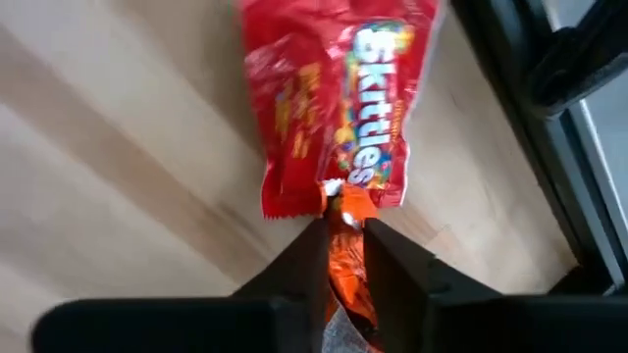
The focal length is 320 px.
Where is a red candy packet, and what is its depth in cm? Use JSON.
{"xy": [337, 50], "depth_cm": 9.3}
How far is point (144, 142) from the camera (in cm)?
10.9
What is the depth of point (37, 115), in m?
0.098
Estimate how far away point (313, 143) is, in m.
0.103
